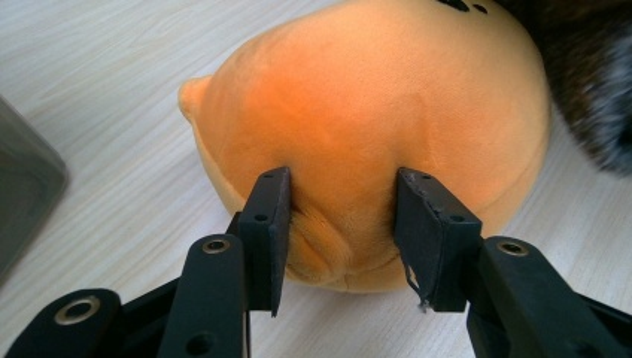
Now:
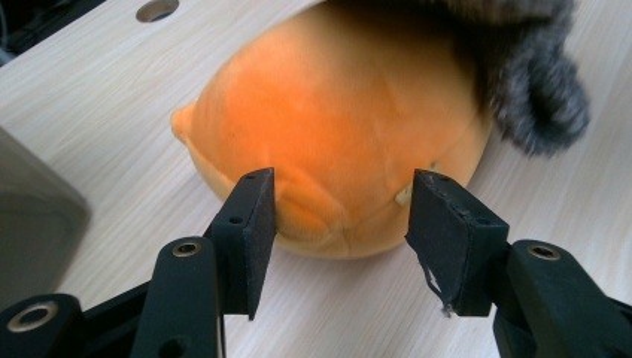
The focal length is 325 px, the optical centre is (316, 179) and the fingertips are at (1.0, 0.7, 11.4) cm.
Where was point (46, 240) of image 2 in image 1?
[14, 204]
